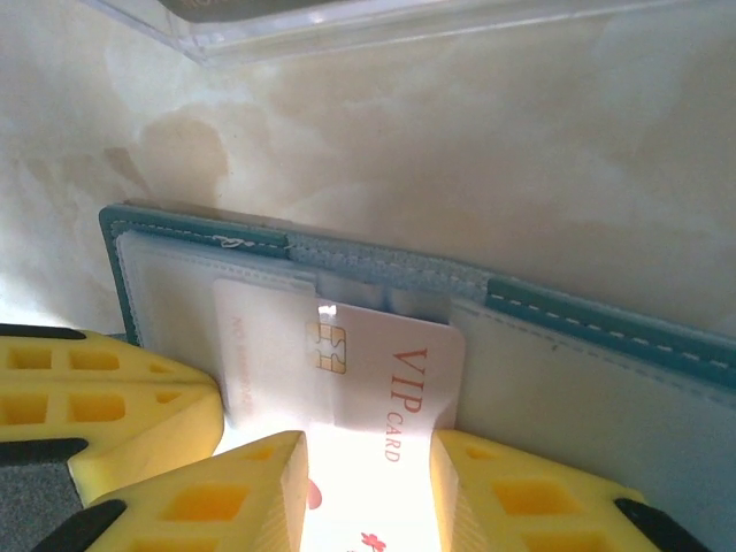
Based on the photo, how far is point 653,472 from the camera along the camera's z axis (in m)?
0.077

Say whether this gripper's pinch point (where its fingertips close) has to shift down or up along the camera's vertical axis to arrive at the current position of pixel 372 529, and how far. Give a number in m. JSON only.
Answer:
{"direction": "down", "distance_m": 0.025}

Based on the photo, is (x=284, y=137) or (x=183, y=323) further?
(x=183, y=323)

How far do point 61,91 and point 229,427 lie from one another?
0.308 ft

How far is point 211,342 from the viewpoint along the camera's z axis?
0.110 m

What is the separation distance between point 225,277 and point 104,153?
0.048 m

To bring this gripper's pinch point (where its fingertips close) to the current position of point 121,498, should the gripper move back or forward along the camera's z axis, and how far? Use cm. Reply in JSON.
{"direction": "back", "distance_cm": 2.9}

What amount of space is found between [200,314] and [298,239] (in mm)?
34

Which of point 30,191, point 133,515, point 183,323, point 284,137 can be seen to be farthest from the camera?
point 30,191

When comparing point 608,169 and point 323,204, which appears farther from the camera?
point 323,204

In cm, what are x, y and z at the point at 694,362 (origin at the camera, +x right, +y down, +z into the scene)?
(4.9, 1.2, 6.8)

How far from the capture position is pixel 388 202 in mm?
82

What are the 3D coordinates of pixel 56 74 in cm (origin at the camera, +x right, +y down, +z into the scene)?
(-7.5, -5.0, 10.8)

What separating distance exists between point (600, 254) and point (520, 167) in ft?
0.060

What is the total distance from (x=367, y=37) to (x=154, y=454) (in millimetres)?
86

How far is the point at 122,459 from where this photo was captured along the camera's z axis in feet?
0.266

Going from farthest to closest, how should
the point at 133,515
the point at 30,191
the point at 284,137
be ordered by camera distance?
the point at 30,191 → the point at 284,137 → the point at 133,515

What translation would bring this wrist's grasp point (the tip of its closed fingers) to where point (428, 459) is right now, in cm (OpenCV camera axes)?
(1.2, 0.2, 0.1)

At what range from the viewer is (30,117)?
0.119 meters

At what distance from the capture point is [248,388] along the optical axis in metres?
0.110

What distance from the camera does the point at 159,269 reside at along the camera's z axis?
108mm

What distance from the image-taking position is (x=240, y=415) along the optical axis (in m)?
0.116

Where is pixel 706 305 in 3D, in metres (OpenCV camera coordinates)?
(0.050, 0.004, 0.066)

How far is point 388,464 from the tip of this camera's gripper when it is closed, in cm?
0.7

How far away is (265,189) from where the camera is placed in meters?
0.093

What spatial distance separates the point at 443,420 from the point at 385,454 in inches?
0.64

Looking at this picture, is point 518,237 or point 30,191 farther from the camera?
point 30,191
